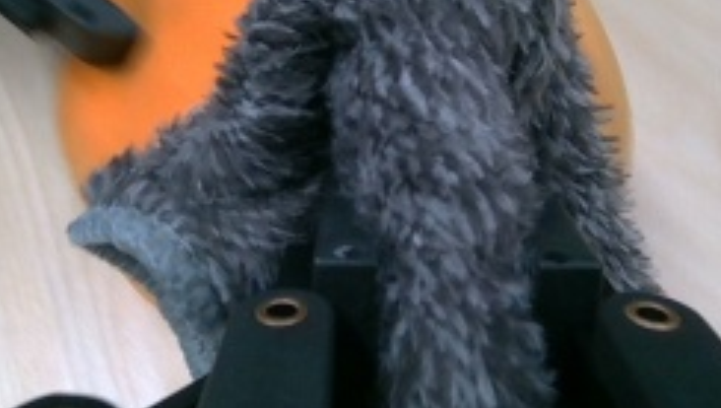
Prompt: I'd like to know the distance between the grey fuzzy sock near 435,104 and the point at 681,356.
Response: 3.6 cm.

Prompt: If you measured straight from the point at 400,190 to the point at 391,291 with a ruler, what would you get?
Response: 1.2 cm.

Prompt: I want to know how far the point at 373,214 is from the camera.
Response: 7.7 cm.

